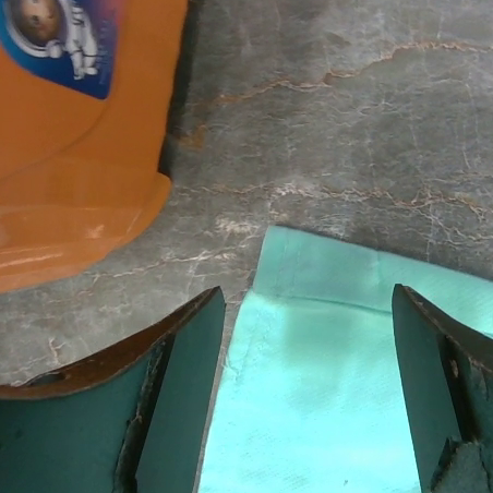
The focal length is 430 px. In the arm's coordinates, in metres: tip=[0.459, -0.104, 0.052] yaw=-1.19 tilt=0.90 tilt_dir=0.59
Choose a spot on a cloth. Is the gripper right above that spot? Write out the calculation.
Cloth: pixel (309, 425)
Where the gripper would land: (330, 287)
Gap right in the picture ≈ -0.010 m
Gap up in the picture ≈ -0.064 m
Picture right, in the arm's axes = (cos(yaw), sin(yaw)) = (cos(-1.19), sin(-1.19)) = (0.372, -0.928)
Picture up, in the arm's axes = (-sin(yaw), cos(yaw)) = (0.928, 0.372)
Move = gap right · picture right + gap up · picture up = -0.010 · (0.372, -0.928) + (-0.064) · (0.928, 0.372) = (-0.063, -0.015) m
Target = tip + move = (0.459, -0.104) + (-0.063, -0.015) = (0.396, -0.119) m
Length of the move = √((-0.063)² + (-0.015)²) = 0.065 m
Lined up (within 0.02 m)? 0.065 ≥ 0.02, so no
